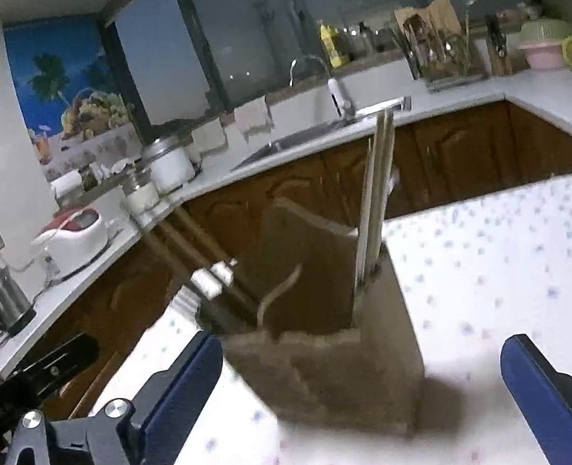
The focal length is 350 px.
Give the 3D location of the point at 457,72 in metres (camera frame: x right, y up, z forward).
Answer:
(0.722, 0.717, 1.280)

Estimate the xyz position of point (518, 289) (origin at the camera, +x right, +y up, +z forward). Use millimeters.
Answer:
(238, -60, 300)

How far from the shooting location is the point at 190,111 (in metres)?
2.192

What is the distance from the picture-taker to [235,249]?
5.418 feet

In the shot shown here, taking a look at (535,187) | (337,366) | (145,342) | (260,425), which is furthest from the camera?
(145,342)

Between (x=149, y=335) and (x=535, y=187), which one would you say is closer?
(x=535, y=187)

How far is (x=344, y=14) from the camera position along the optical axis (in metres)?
1.625

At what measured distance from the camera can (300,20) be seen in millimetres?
1719

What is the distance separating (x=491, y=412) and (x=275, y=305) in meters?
0.185

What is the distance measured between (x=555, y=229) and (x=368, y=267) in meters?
0.311

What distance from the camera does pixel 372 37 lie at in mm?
1547

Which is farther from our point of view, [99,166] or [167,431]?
[99,166]

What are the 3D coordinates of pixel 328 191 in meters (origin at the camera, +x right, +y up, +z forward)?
(0.167, 0.162, 1.357)

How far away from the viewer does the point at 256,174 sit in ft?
4.679

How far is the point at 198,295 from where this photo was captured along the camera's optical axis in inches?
10.61

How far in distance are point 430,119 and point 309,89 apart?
80.9 centimetres

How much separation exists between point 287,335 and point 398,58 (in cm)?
163.7

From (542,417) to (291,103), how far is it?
187.3cm

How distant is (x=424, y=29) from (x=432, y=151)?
0.597 m

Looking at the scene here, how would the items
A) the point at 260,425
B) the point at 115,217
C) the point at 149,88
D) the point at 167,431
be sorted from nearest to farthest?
the point at 167,431
the point at 260,425
the point at 115,217
the point at 149,88

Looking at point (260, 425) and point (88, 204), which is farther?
point (88, 204)

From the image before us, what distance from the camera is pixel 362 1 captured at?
1.559m

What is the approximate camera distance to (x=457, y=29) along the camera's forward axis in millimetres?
1214
